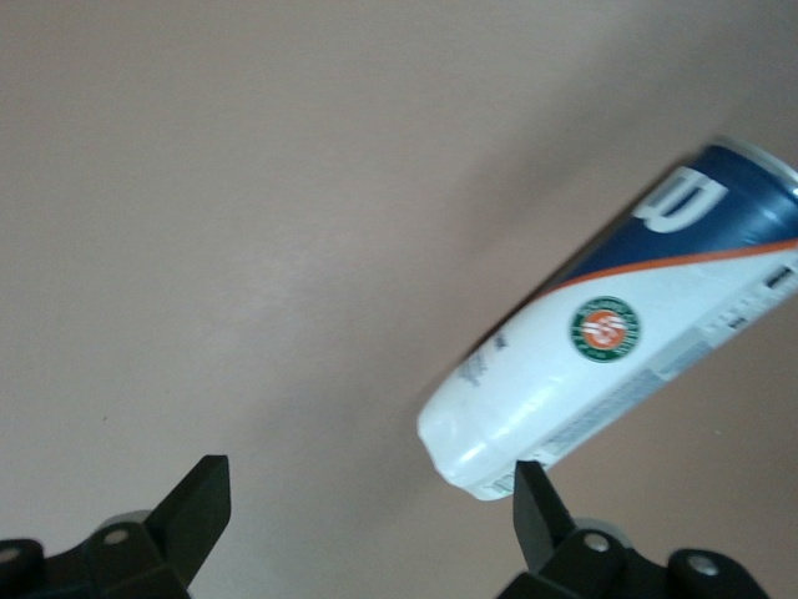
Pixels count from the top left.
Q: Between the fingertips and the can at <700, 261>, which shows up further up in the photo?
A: In the photo, the can at <700, 261> appears further up.
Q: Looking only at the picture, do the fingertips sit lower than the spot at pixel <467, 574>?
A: No.
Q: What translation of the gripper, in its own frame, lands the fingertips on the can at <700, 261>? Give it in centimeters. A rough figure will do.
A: Move 13 centimeters to the right, 8 centimeters up and 4 centimeters forward.
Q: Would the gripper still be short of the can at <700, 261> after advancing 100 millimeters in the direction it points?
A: no
